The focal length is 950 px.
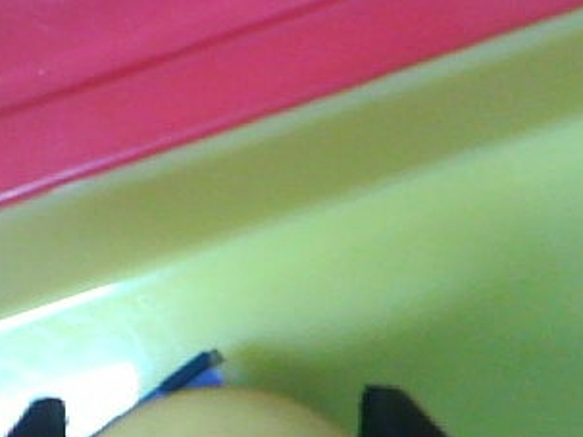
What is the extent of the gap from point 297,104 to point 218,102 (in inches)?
0.48

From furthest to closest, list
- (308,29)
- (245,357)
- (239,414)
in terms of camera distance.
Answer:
(245,357), (308,29), (239,414)

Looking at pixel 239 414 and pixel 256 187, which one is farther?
pixel 256 187

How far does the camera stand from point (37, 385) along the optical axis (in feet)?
0.552

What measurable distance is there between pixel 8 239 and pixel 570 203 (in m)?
0.099

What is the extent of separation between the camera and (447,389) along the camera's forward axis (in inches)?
6.72

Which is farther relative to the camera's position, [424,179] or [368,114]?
[424,179]

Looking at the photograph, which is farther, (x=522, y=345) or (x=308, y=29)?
(x=522, y=345)

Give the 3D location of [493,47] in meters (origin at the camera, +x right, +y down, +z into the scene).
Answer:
(0.031, -0.027, 0.150)

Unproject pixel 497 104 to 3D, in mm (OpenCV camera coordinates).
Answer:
(35, -19, 164)

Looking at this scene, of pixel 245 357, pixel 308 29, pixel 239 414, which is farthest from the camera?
pixel 245 357

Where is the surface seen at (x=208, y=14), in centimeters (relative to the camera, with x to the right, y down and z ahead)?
(-1.6, -3.9, 17.8)

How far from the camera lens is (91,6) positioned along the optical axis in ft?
0.583

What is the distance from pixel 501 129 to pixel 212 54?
2.24 inches

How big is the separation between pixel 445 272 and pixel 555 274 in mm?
19

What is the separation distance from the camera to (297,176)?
0.536 ft

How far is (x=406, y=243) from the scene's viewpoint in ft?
0.572

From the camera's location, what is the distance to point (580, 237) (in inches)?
6.90

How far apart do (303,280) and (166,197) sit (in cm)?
3.3

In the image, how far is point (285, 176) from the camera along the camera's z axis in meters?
0.162

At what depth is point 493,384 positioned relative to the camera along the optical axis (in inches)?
6.74

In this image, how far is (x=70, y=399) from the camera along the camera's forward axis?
16.8 centimetres

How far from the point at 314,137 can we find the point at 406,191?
2.9 cm
